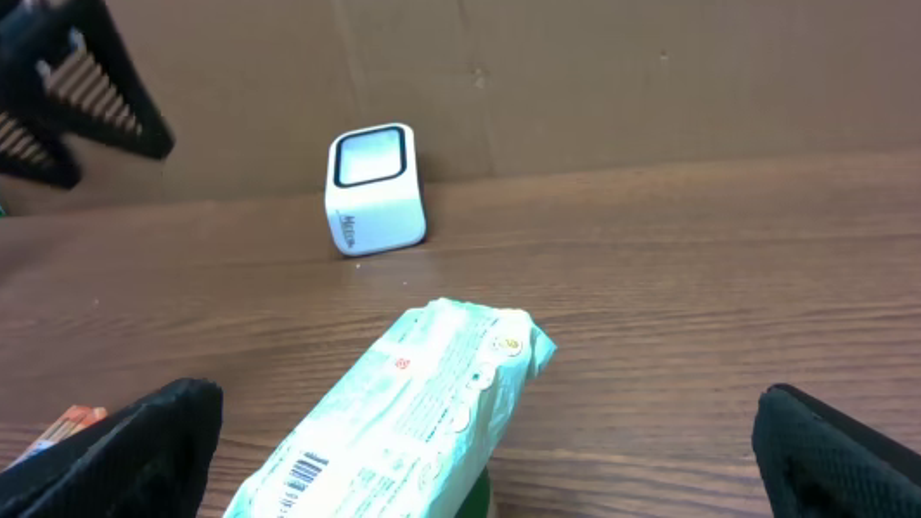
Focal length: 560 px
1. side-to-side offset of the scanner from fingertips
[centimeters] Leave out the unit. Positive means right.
-11.1
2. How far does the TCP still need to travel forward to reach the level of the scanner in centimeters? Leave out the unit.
41.0
